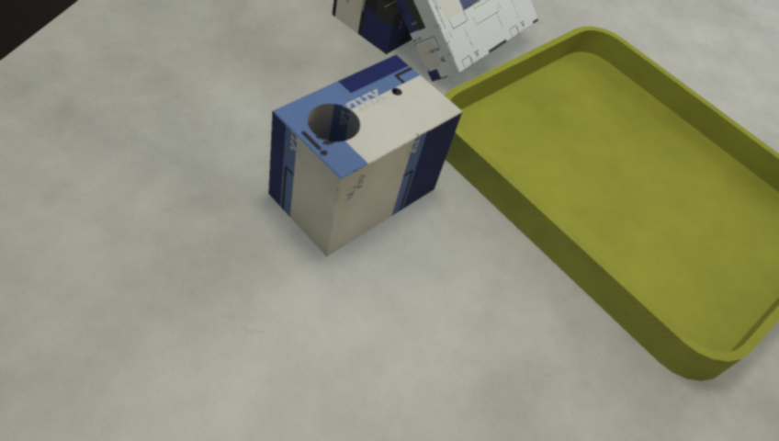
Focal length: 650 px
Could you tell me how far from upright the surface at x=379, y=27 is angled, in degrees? 0 degrees
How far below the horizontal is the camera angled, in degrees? 52 degrees
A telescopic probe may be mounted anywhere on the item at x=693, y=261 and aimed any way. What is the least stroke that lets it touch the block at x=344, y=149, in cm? 2.1 centimeters
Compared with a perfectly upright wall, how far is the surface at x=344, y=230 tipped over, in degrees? 0 degrees
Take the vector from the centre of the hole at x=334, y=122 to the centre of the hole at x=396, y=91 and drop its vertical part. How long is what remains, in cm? 4.0 centimeters
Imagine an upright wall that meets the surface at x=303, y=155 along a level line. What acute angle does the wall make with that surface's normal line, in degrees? 90 degrees
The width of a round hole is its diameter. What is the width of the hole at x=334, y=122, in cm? 2.5 centimeters
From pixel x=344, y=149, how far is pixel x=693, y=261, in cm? 21.1 centimeters
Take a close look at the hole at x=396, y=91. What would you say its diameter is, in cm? 0.6 centimeters
